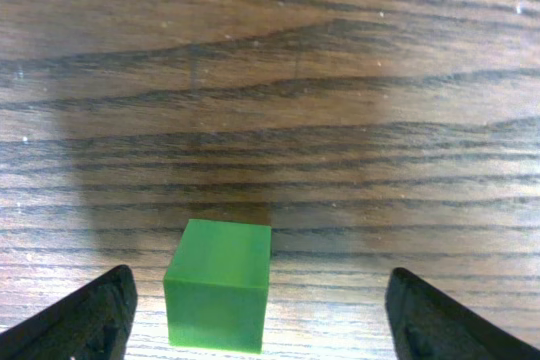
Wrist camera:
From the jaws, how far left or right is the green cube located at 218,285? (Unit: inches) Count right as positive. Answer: -0.4
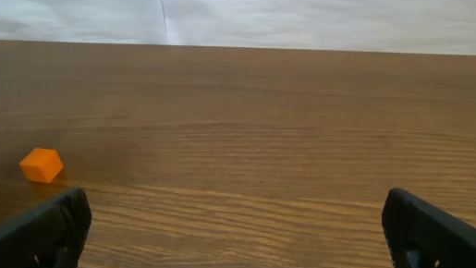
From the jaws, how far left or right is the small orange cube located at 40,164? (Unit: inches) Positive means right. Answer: -8.4
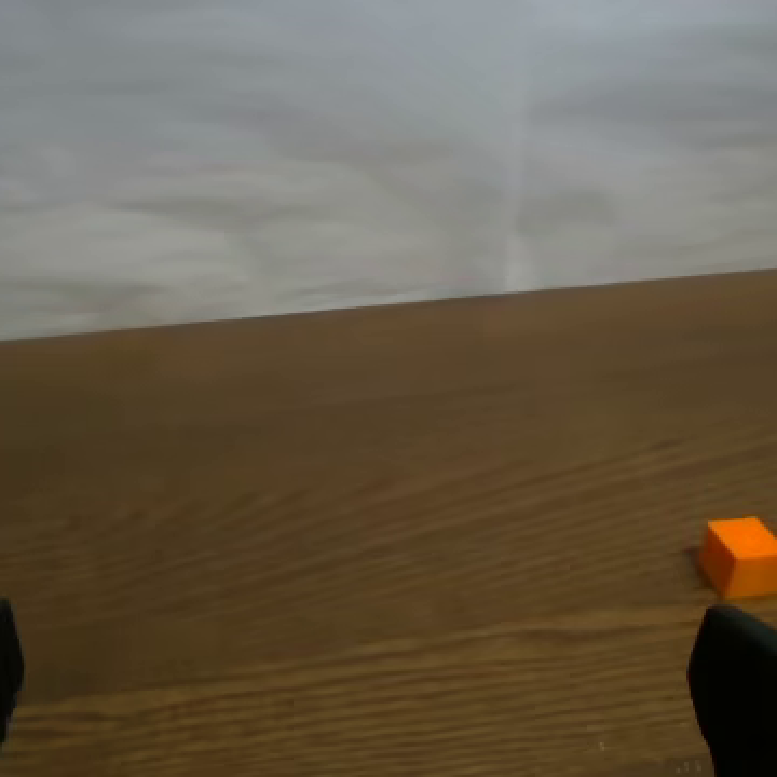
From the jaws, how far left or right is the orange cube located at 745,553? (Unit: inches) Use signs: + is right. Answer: +6.7
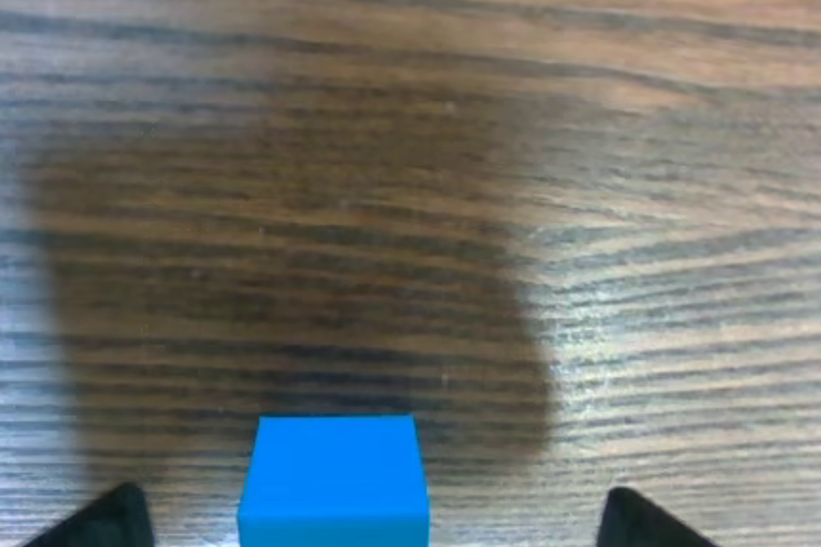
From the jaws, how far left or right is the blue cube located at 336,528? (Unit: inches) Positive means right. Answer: -0.2
